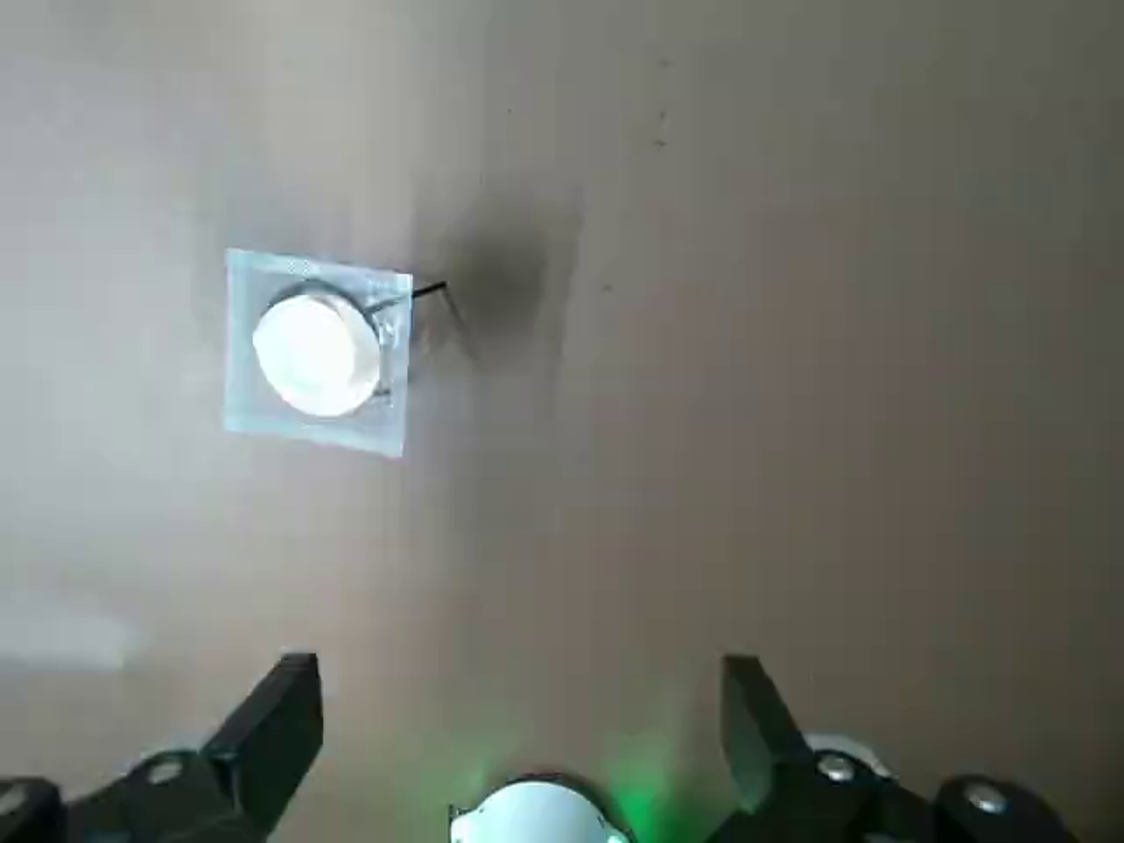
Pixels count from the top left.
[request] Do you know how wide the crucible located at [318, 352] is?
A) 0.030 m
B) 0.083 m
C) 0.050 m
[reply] B) 0.083 m
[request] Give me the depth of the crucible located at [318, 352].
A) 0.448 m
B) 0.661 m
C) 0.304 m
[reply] A) 0.448 m
